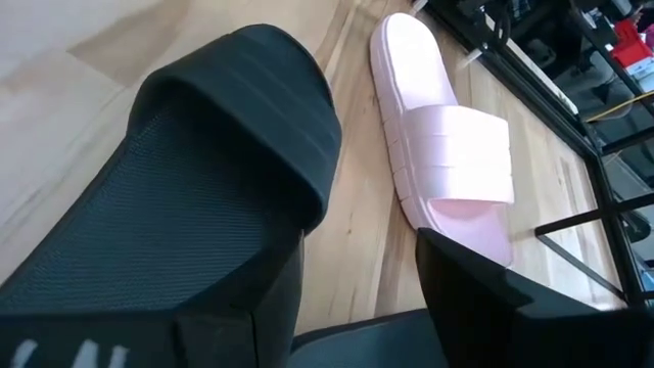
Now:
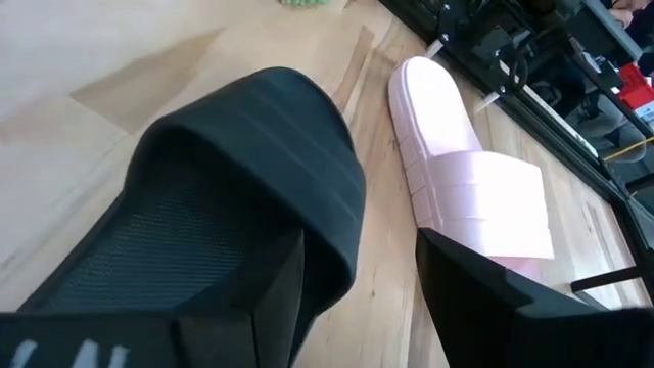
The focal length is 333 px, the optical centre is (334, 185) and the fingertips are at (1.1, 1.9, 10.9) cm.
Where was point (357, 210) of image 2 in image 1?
[332, 155]
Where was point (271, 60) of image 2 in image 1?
[253, 18]
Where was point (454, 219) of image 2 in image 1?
[424, 167]
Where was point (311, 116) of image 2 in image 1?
[291, 72]
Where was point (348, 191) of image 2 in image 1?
[325, 140]
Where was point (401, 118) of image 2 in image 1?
[380, 74]
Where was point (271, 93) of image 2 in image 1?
[254, 50]
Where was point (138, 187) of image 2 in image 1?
[139, 135]
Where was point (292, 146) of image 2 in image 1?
[274, 99]
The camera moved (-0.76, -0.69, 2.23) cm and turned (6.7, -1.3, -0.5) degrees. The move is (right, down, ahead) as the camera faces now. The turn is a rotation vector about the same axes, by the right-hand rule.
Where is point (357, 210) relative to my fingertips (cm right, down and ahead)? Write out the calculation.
Same point in image 1: (332, 155)
Lens distortion: small
With the camera's turn undone = (332, 155) rotated by (-6.7, 1.3, 0.5) degrees = (340, 194)
Shift in x = 340 - 357 = -17 px
Pixels from centre = 340 - 334 = 6 px
Depth = (focal length · move right - pixels from centre · move ahead) / shift = (333 · (-0.76) - 6 · 2.23) / (-17) = (-253.08 - 13.38) / (-17) = -266.46 / (-17) = 15.7 cm
Right of the camera = (x - centre x) · depth / focal length = (357 - 334) · 15.7 / 333 = 1.1 cm
Down from the camera = (y - centre y) · depth / focal length = (210 - 185) · 15.7 / 333 = 1.2 cm
Offset = (right, down, depth) - fingertips = (1.1, 1.2, 15.7) - (1.1, 1.9, 10.9) = (0.0, -0.7, 4.8) cm
If I closed now, would that point be between the fingertips? no
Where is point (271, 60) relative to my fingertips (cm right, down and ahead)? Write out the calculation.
Same point in image 1: (253, 18)
Lens distortion: small
With the camera's turn undone = (253, 18) rotated by (-6.7, 1.3, 0.5) degrees = (266, 64)
Shift in x = 266 - 271 = -5 px, too small to triangulate
Depth ≈ 24.2 cm
Right of the camera = (x - centre x) · depth / focal length = (271 - 334) · 24.2 / 333 = -4.6 cm
Down from the camera = (y - centre y) · depth / focal length = (60 - 185) · 24.2 / 333 = -9.1 cm
Offset = (right, down, depth) - fingertips = (-4.6, -9.1, 24.2) - (1.1, 1.9, 10.9) = (-5.7, -11.0, 13.3) cm
If I closed now, would that point be between the fingertips? no
